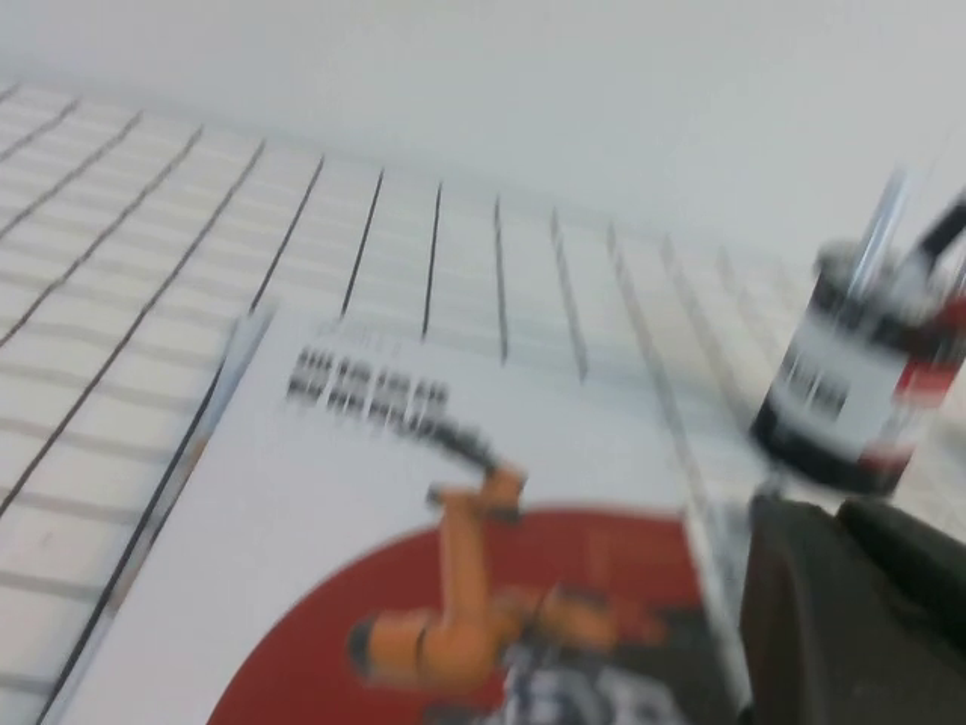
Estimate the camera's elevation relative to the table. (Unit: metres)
0.237 m
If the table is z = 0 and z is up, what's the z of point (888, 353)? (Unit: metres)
0.076 m
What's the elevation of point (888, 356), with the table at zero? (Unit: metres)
0.074 m
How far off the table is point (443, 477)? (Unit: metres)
0.000 m
